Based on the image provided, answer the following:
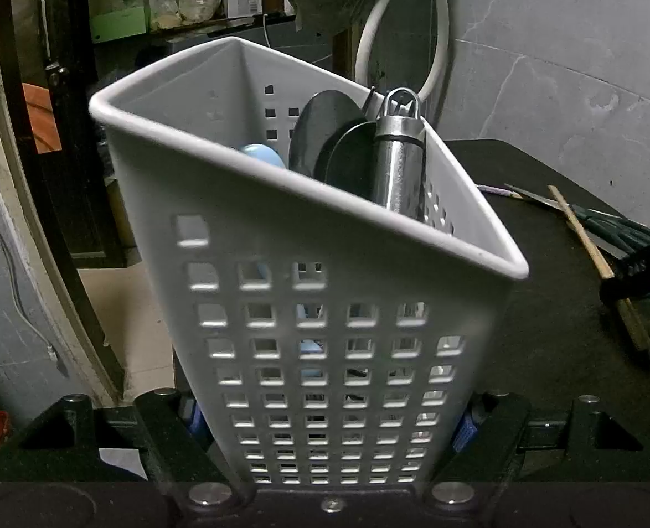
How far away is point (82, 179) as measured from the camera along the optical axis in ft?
4.528

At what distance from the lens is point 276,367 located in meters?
0.090

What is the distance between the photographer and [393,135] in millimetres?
144

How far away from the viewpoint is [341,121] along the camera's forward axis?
15.2 cm

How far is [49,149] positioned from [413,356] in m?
1.670

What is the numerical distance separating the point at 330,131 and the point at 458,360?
101 mm

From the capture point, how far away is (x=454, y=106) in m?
0.699

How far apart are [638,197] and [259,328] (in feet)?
1.575

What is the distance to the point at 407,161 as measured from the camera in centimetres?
14.4

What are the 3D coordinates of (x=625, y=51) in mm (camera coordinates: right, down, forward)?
(338, -245, 332)

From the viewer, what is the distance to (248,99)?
0.159 m

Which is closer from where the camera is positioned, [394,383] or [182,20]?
[394,383]

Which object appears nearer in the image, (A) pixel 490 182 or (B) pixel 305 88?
(B) pixel 305 88

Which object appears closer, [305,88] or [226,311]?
[226,311]

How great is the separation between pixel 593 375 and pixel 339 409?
0.687ft

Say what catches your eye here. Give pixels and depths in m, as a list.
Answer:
- steel handle (400,159): 0.144 m
- white perforated utensil basket (306,280): 0.077 m

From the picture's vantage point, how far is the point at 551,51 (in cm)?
44.4

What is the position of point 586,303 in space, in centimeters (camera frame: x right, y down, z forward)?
(20.2, 2.9, 27.5)
